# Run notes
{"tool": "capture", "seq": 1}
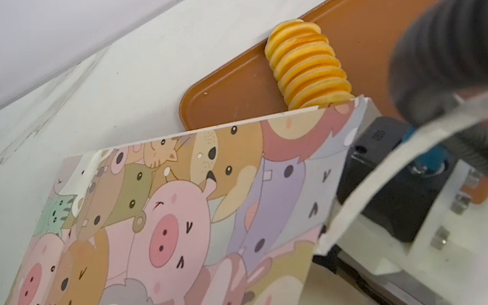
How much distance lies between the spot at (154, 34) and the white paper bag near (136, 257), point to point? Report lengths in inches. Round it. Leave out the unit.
15
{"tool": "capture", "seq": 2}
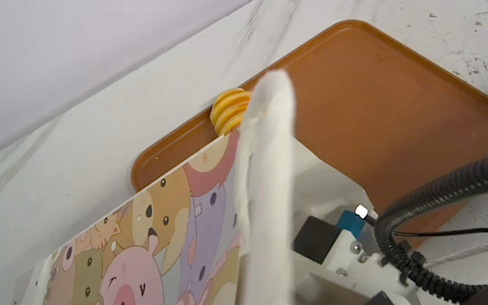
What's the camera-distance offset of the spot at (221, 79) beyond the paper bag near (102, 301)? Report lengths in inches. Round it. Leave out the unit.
11
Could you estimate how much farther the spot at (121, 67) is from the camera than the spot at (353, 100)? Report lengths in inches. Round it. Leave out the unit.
4
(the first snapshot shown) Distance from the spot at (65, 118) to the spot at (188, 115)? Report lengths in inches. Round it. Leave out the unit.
7
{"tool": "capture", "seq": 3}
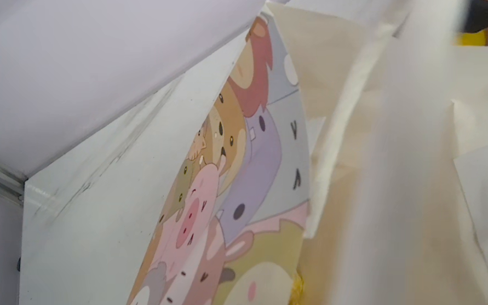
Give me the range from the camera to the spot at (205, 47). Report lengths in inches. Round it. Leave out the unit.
22
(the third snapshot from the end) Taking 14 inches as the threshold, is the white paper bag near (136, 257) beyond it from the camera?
Nope.
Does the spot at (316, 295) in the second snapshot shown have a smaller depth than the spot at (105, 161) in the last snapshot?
Yep.
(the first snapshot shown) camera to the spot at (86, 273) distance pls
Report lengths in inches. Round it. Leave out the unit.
9
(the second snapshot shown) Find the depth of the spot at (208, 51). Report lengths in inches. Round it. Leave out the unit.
22
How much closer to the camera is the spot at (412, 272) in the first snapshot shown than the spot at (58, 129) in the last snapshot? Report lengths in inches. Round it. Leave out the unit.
18
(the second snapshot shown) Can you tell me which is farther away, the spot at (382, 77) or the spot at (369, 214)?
spot at (382, 77)
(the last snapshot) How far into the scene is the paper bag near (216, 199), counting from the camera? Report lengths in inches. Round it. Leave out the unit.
6
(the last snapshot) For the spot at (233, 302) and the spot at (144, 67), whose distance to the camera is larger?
spot at (144, 67)
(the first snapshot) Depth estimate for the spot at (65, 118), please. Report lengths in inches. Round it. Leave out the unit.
19
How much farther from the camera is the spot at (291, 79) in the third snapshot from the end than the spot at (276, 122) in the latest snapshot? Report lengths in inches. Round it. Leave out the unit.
10
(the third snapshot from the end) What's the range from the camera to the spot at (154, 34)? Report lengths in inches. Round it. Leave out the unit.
20
